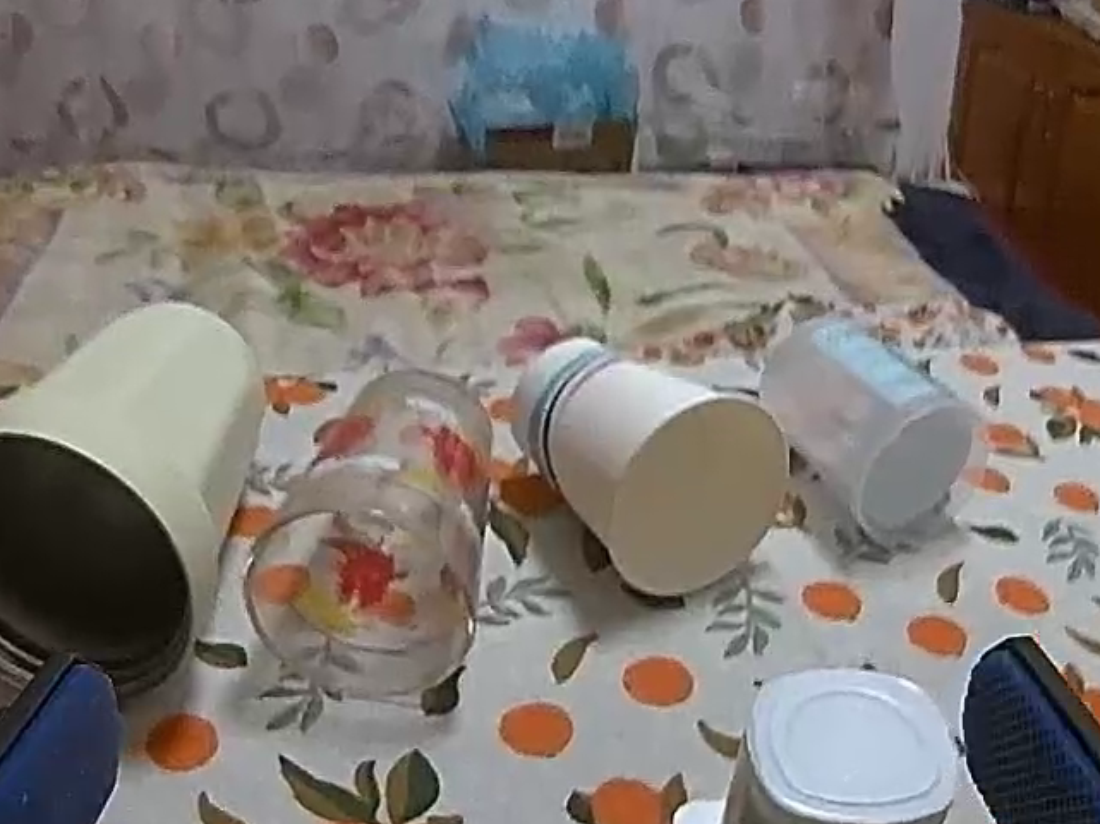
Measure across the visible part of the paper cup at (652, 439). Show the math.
Physical span ~ 9.5 cm
Edges: (581, 342), (743, 562)
Span in pixels = sqrt((743 - 581)**2 + (562 - 342)**2) = 273 px
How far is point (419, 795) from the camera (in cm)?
26.4
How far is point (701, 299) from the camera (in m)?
1.206
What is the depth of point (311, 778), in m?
0.266
